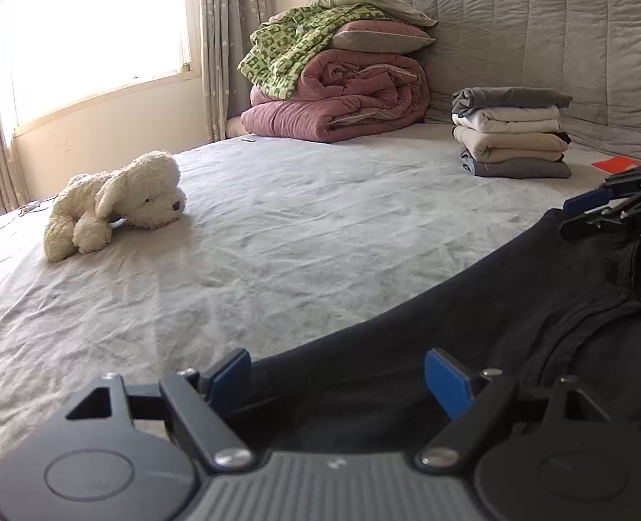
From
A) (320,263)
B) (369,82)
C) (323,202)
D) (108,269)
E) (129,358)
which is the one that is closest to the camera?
(129,358)

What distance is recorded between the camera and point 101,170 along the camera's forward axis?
2078mm

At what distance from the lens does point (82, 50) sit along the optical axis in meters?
1.782

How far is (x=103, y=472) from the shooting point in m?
0.048

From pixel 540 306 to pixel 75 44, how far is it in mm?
2942

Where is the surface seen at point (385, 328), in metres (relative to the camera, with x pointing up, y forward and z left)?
(-0.040, 0.205, -0.038)

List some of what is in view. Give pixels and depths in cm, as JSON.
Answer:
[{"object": "grey bed sheet", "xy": [293, 244], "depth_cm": 39.3}, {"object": "padded headboard", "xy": [577, 31], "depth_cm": 64.8}, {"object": "black garment", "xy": [506, 339], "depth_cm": 20.4}]

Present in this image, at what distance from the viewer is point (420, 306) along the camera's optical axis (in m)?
0.232

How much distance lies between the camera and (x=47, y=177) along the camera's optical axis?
6.144 ft

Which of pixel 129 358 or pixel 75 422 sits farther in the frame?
pixel 129 358

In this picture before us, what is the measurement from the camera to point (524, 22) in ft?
2.596

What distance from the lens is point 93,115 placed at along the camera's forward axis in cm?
193.3

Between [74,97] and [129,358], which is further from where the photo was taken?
[74,97]

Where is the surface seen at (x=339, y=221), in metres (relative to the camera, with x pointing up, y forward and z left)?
(0.049, 0.439, -0.023)

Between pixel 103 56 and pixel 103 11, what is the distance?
38.7cm

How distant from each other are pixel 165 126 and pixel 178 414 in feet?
8.489

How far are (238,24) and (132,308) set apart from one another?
2538mm

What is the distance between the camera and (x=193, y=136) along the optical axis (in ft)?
7.621
